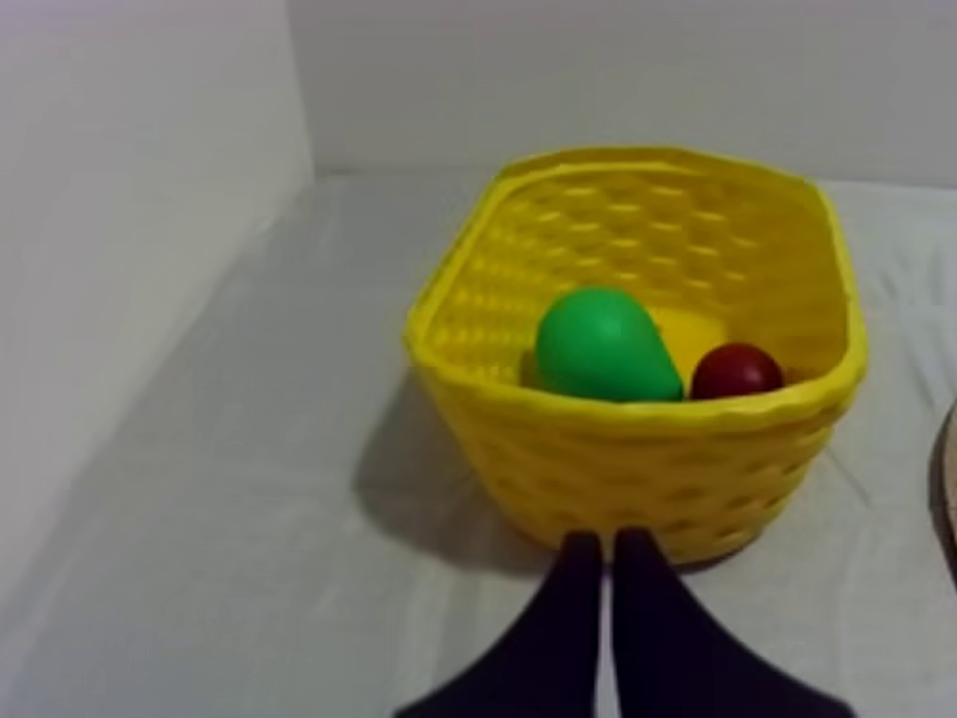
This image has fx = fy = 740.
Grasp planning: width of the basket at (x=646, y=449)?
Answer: Roughly 6.9 in.
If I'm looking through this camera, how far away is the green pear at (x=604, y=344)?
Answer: Roughly 13.1 in.
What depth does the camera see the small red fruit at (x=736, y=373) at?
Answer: Roughly 13.1 in.
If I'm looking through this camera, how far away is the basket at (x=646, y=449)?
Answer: Roughly 9.7 in.
